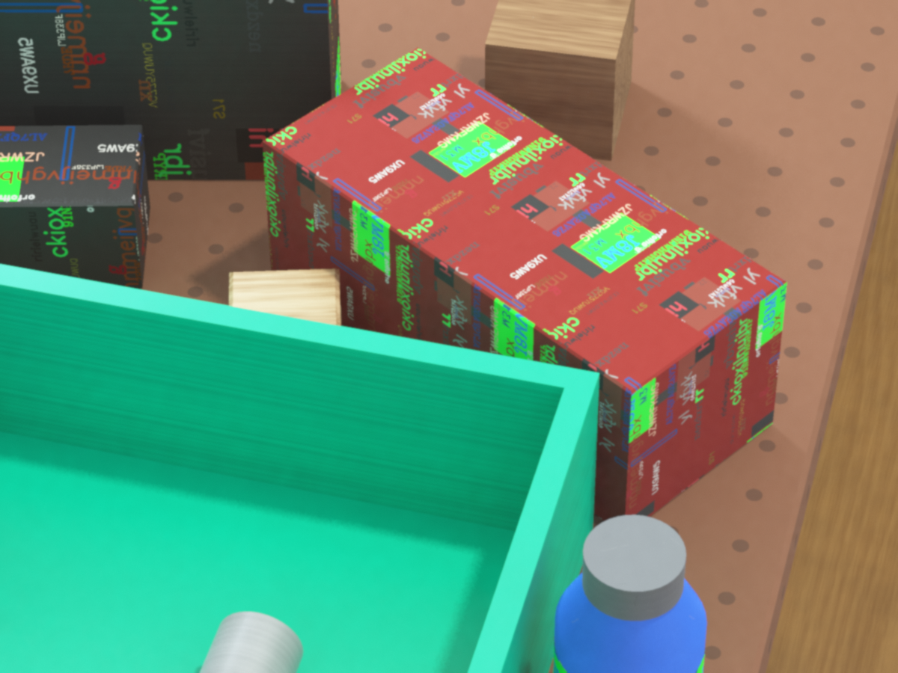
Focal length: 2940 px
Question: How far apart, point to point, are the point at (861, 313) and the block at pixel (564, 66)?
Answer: 88 cm

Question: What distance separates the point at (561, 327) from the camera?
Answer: 97 cm

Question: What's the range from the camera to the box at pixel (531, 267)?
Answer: 99 cm

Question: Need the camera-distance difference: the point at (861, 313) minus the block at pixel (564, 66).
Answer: 84 cm

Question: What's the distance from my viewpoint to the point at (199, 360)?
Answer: 97 cm

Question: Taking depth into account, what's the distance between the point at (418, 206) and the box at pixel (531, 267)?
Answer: 5 cm

